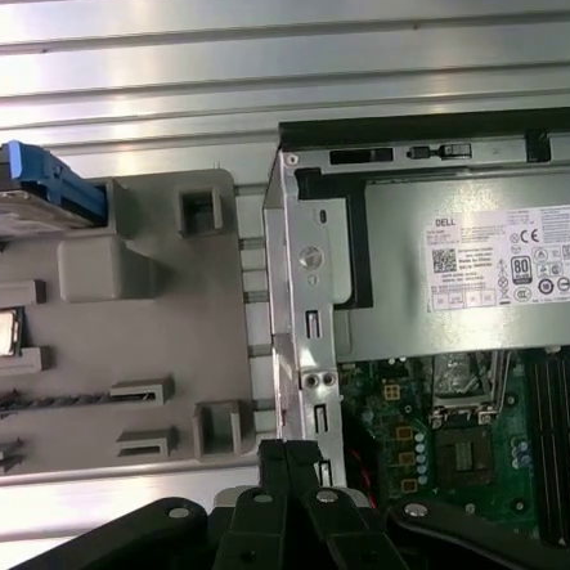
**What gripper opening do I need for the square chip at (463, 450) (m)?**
0.040 m

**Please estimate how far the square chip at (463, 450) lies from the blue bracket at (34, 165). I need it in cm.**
32.9 cm

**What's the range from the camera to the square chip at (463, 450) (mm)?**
358 mm

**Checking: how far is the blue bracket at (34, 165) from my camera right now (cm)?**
22.0 cm

